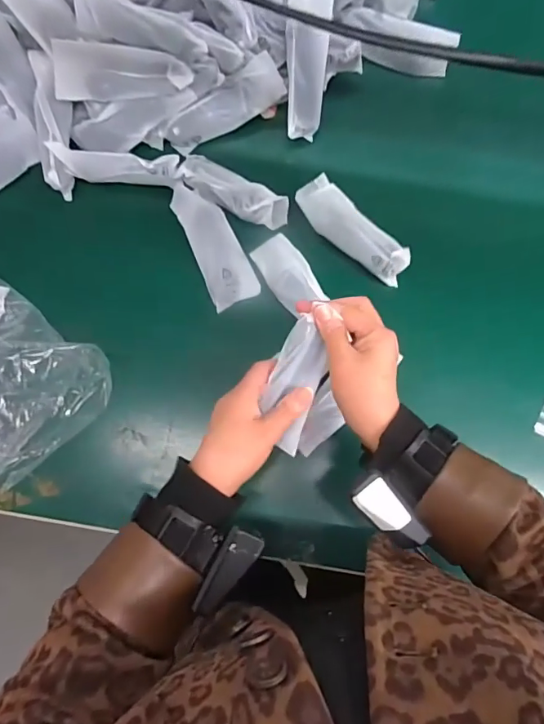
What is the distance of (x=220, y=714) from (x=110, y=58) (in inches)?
23.56

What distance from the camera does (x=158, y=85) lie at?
21.24 inches

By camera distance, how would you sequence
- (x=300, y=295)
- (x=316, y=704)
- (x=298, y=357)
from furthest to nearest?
(x=300, y=295) → (x=298, y=357) → (x=316, y=704)

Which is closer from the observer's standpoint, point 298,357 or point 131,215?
point 298,357

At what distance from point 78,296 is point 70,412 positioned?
156 millimetres

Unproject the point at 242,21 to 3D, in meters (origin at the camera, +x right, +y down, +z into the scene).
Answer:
(-0.033, -0.389, 0.552)

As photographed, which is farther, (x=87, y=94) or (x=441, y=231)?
(x=441, y=231)

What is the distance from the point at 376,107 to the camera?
63.4 centimetres

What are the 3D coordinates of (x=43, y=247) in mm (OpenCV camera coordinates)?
(-267, -134, 568)

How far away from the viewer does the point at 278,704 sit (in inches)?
7.89

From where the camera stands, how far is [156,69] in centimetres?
53.0

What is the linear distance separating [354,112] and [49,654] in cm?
67.7

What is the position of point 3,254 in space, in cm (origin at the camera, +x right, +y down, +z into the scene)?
(-30.9, -12.4, 56.1)

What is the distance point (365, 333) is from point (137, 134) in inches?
15.43

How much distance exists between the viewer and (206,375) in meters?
0.692

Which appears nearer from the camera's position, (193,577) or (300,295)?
(193,577)

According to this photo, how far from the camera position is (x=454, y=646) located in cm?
22.2

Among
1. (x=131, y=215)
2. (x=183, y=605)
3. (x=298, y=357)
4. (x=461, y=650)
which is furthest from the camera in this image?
(x=131, y=215)

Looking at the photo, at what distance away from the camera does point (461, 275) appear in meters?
0.629

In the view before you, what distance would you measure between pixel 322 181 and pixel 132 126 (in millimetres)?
235

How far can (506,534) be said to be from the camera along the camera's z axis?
0.325 metres

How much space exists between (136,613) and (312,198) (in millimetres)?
452

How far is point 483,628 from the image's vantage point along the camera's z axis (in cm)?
23.3
